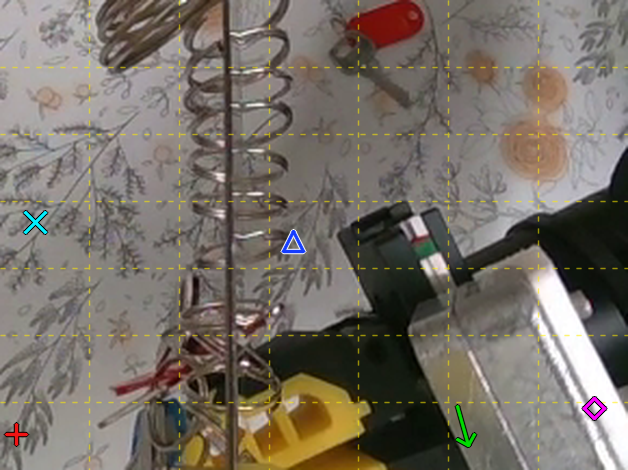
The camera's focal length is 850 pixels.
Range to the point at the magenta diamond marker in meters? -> The point at the magenta diamond marker sits about 0.152 meters away.
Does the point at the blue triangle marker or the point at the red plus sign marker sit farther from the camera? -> Looks like the point at the blue triangle marker.
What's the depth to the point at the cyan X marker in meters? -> 0.414 meters or so.
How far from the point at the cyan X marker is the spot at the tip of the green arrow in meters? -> I'd say 0.310 meters.
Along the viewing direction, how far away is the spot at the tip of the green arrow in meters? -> 0.157 meters from the camera.
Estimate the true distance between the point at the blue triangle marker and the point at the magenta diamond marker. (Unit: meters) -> That's roughly 0.300 meters.
